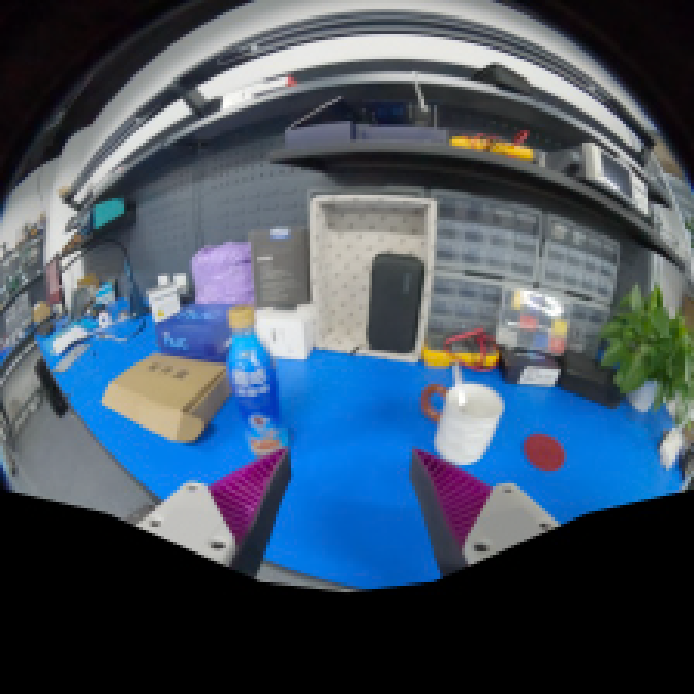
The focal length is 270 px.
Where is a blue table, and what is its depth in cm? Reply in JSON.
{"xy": [357, 466], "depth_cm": 35.1}
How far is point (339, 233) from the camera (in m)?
0.589
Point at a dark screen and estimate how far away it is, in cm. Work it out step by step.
Pixel: (379, 286)
Endpoints: (369, 301), (418, 305)
Size in the image = √((418 − 369)² + (305 − 301)²) = 49 px
Actual size ≈ 10.4 cm
Depth = focal length × actual size / size in the image = 270 × 10.4 / 49 = 57.3 cm
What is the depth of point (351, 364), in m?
0.593
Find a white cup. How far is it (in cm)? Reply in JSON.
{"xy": [469, 419], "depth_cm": 30.0}
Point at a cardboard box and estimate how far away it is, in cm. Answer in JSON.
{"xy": [165, 395], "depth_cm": 36.9}
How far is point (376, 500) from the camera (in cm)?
30.1
